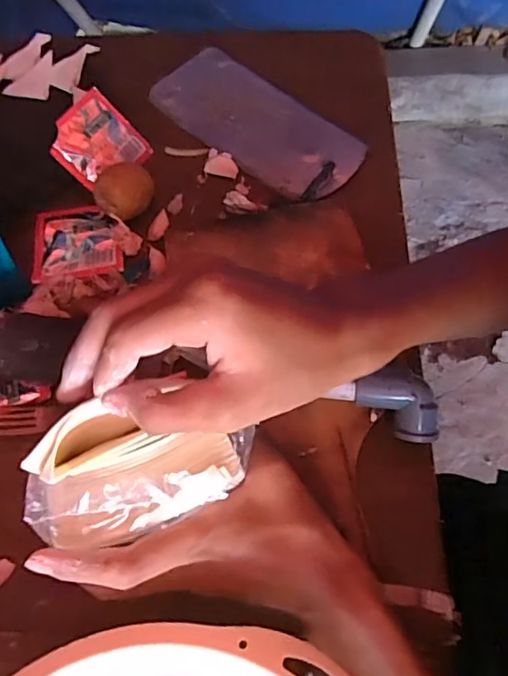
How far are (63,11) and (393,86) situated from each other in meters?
0.893

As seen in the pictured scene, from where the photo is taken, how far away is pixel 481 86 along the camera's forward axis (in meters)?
1.509

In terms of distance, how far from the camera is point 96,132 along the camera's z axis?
0.507m

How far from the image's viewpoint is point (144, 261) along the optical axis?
48.2 centimetres

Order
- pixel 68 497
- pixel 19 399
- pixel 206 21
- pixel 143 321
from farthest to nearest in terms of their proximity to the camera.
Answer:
pixel 206 21 → pixel 19 399 → pixel 68 497 → pixel 143 321

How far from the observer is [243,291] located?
0.233 meters

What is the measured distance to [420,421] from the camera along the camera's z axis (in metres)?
0.375

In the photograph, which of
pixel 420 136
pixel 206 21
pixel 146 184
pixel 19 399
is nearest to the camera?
pixel 19 399

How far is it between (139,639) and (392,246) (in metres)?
0.342

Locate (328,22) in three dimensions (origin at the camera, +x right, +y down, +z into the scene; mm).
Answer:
(197, -833, 1414)

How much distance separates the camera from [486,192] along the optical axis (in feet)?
4.908

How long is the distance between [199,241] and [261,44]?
28.0 centimetres

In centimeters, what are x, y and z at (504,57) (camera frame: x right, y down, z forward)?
(70.0, -78.6, 149.4)

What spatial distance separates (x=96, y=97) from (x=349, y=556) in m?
0.448

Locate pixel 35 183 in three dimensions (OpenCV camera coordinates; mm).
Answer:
(-238, -169, 595)

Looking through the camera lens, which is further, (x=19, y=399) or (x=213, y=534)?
(x=19, y=399)

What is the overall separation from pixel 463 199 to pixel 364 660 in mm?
1418

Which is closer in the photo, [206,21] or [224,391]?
[224,391]

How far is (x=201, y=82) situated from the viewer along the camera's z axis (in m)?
0.573

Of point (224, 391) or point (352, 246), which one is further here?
point (352, 246)

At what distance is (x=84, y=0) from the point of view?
1323 mm

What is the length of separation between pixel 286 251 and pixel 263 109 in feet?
0.622

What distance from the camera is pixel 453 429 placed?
116.1cm
